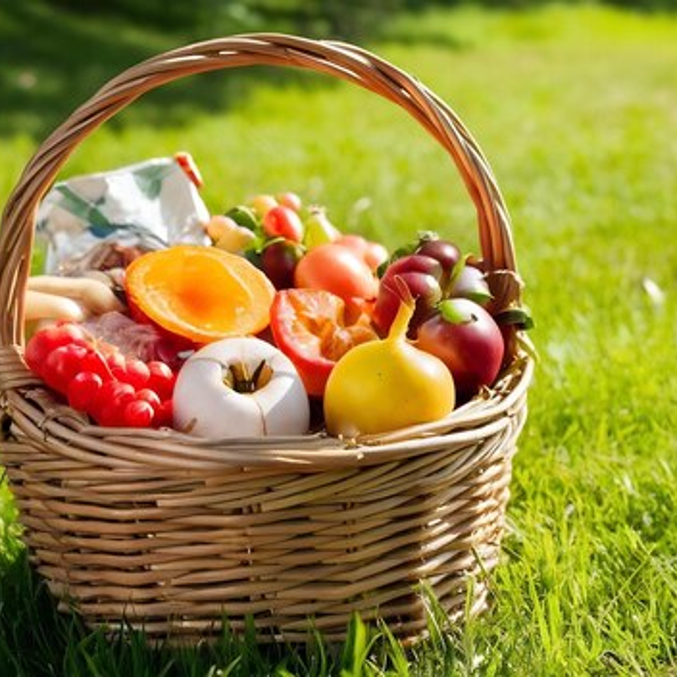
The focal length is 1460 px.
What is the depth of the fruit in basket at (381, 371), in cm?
210.4
